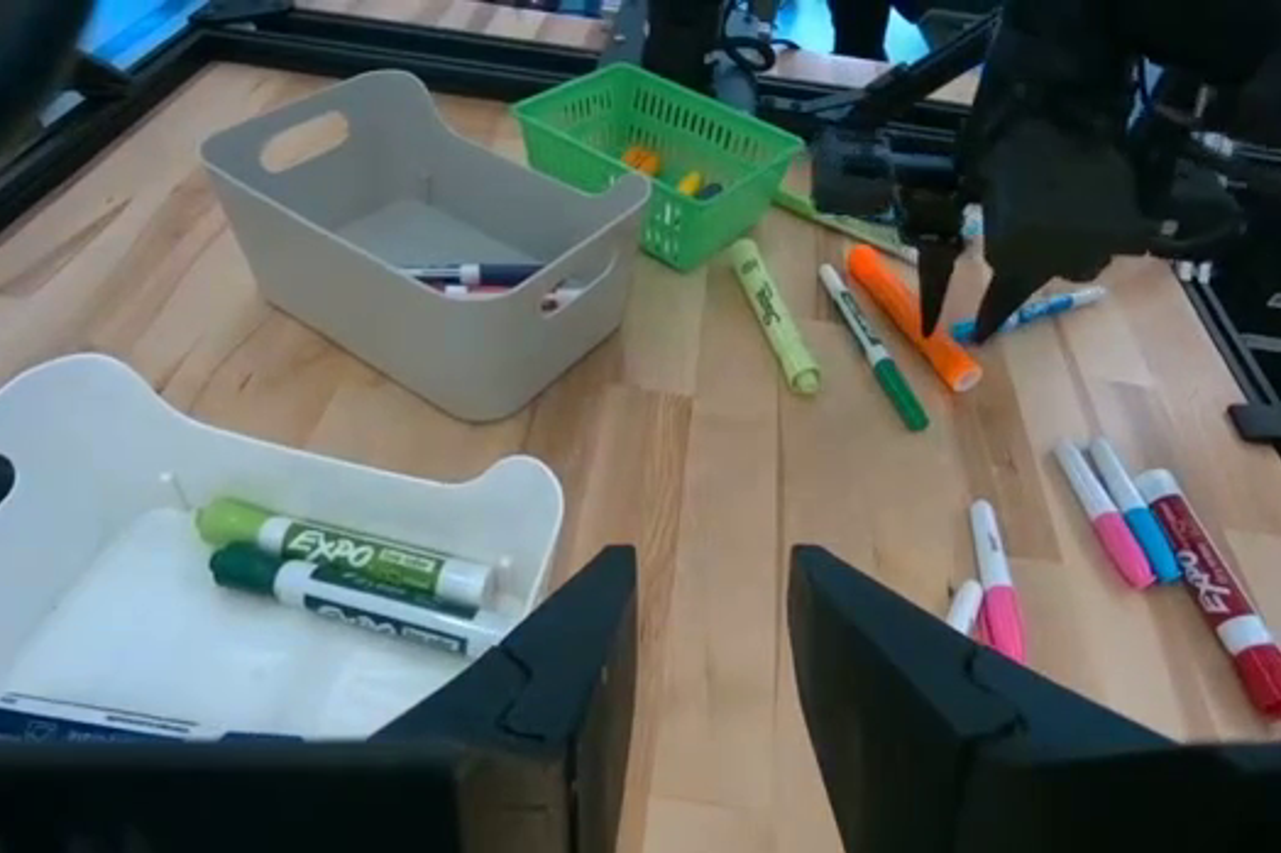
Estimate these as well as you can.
Query: How much length does the white bin at pixel (409,196) have?
1. 71 centimetres
2. 48 centimetres
3. 22 centimetres
4. 33 centimetres
Result: 3
Query: How far from the white bin at pixel (409,196) is the cap at pixel (231,521)?
1. 90 centimetres
2. 40 centimetres
3. 60 centimetres
4. 26 centimetres
Result: 4
Query: Quick one: depth of the orange highlighter?
1. 48 centimetres
2. 15 centimetres
3. 27 centimetres
Result: 1
